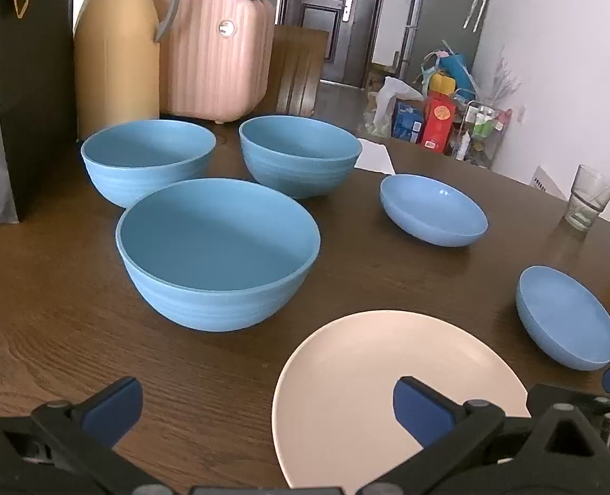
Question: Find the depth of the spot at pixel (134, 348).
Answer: Roughly 26.6cm.

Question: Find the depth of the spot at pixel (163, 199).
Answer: Roughly 31.5cm.

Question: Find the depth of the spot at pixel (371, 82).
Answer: Roughly 447.2cm.

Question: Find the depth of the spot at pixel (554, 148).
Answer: Roughly 139.5cm.

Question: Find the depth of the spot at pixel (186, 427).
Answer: Roughly 22.4cm.

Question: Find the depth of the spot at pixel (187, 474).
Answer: Roughly 19.9cm.

